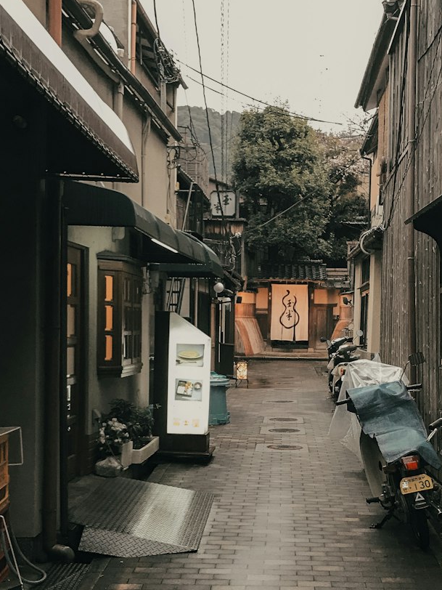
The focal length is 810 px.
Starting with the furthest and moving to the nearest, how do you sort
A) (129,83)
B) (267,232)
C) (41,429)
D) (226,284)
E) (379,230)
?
(267,232)
(226,284)
(379,230)
(129,83)
(41,429)

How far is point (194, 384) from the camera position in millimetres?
12749

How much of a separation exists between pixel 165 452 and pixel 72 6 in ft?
22.4

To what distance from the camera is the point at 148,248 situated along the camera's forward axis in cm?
1312

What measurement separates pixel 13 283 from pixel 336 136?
48.4 m

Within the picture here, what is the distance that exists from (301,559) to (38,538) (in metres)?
2.53

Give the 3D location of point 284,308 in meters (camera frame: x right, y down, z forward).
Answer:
(3.42, 0.75, 43.83)

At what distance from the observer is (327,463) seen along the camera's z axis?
43.8 feet

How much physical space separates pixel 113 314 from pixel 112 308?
0.34 feet

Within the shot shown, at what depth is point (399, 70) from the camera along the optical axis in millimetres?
14873

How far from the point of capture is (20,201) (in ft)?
24.3

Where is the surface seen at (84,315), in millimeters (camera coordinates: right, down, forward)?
(-1746, 273, 10439)

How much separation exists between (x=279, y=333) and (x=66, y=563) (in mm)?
37024

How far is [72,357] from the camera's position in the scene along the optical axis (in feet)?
33.7

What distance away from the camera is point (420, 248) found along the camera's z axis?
37.8ft

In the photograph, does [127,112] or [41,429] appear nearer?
[41,429]

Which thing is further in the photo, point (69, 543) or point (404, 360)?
point (404, 360)

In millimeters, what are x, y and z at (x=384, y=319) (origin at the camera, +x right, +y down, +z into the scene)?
(3389, 510, 16745)

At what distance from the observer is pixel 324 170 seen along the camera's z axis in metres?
44.4

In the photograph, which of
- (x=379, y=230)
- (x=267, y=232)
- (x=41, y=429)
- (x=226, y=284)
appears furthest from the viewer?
(x=267, y=232)

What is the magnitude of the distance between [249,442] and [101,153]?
9.45 metres

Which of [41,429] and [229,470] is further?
[229,470]

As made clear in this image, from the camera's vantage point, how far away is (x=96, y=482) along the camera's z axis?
998 cm
